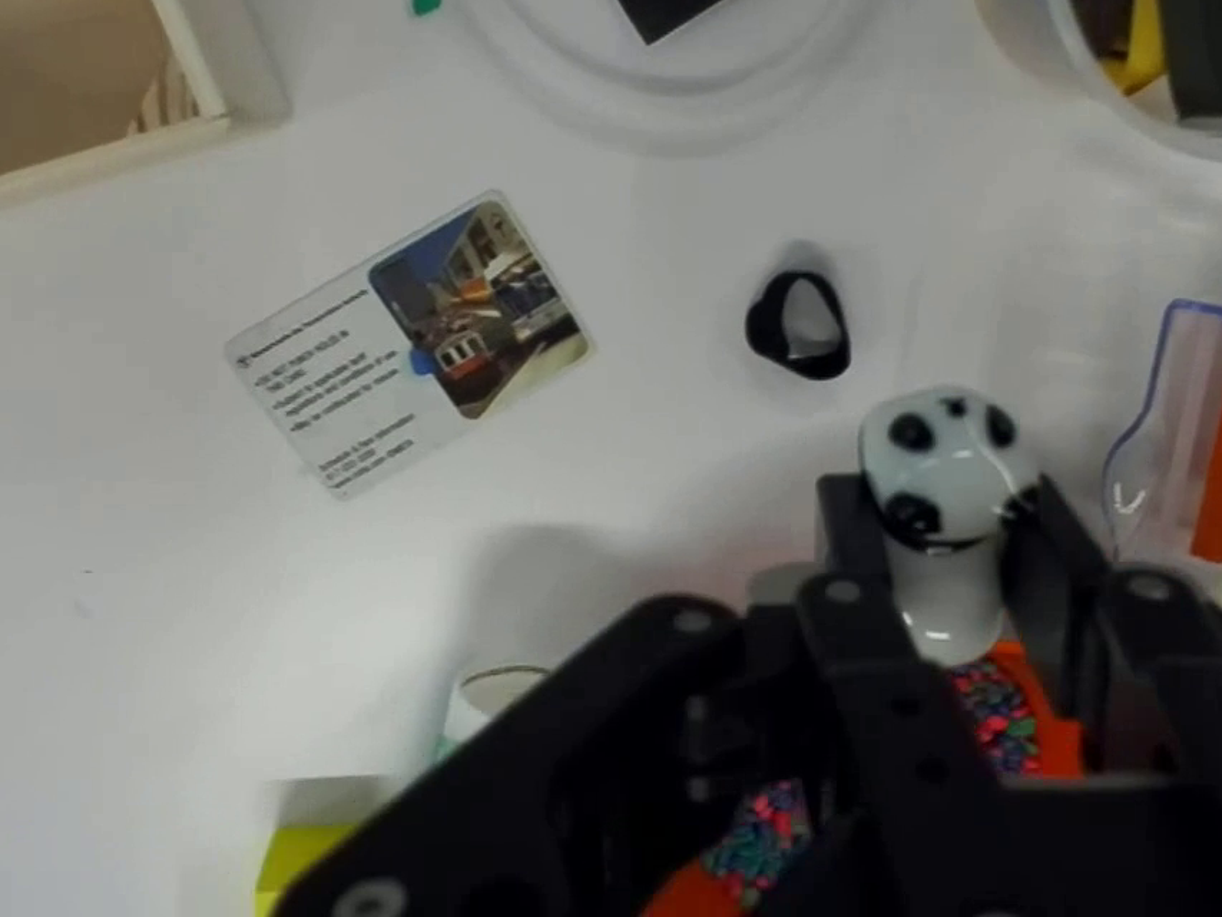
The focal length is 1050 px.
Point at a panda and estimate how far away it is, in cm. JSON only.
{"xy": [946, 463], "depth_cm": 16.0}
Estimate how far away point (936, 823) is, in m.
0.082
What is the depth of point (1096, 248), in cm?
32.5
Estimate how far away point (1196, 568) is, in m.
0.368
